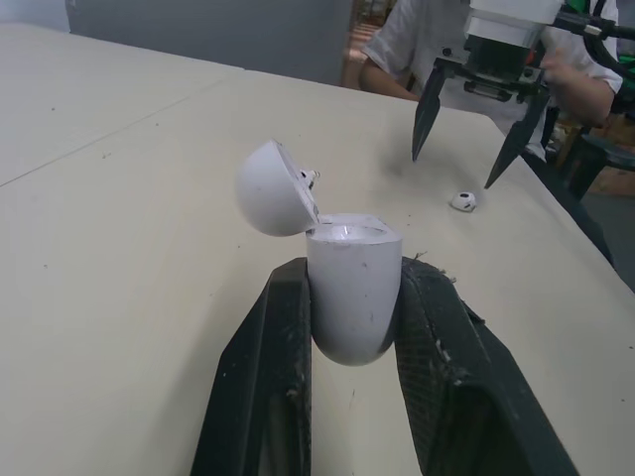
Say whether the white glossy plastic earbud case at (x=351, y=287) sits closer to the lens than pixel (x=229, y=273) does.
Yes
